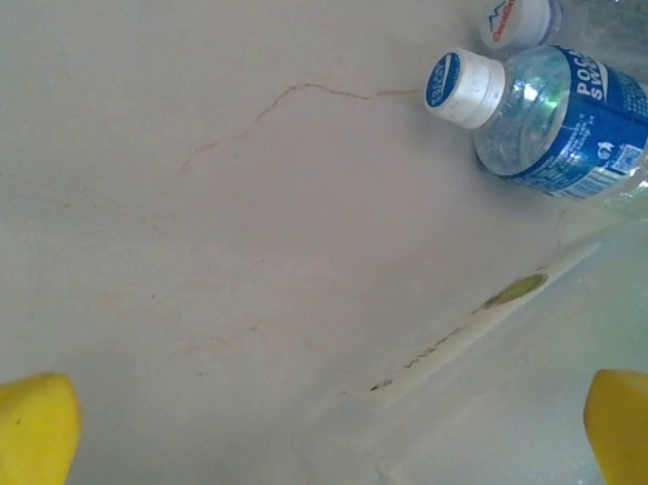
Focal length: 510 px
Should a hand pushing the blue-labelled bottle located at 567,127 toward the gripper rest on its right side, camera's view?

yes

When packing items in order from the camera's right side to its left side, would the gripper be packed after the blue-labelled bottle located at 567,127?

yes

